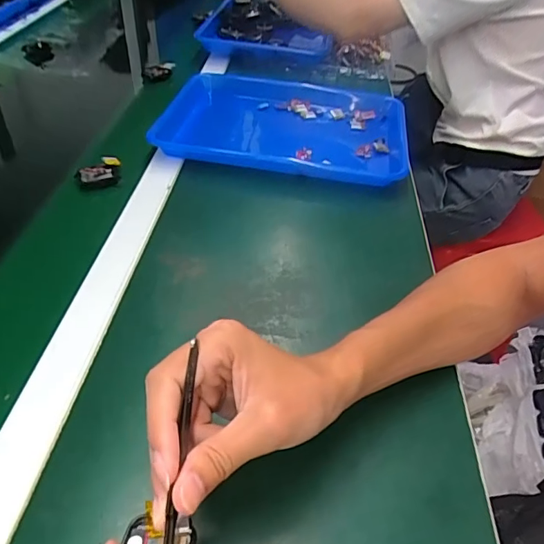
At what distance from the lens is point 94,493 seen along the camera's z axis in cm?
30.1

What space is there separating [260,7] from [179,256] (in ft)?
2.420

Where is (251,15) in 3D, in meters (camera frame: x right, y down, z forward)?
(-0.042, -0.532, 0.997)

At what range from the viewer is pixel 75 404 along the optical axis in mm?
350

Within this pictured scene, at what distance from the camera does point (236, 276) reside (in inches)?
18.35

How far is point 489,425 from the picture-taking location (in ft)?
2.883

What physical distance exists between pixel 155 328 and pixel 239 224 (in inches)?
6.97

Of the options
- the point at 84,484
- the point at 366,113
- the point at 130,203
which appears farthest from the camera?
the point at 366,113

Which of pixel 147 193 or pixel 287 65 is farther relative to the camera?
pixel 287 65

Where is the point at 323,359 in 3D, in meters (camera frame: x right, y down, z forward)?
(0.033, 0.057, 0.306)

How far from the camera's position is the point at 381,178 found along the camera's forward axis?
1.897 ft

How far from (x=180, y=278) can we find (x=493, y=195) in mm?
702

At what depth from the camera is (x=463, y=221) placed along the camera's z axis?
38.09 inches

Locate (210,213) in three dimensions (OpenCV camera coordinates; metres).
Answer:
(-0.071, -0.067, 0.547)

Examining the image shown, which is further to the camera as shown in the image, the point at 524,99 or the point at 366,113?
the point at 524,99

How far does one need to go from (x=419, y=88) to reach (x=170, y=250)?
0.715m

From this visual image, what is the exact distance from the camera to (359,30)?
855mm

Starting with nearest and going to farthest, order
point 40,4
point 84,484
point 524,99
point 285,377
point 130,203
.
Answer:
1. point 285,377
2. point 84,484
3. point 130,203
4. point 524,99
5. point 40,4

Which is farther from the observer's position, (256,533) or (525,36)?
(525,36)

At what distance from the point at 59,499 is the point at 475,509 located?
26.7 cm

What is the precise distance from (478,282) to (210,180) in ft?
1.140

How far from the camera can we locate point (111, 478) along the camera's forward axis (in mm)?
309

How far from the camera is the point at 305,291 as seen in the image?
0.456 m
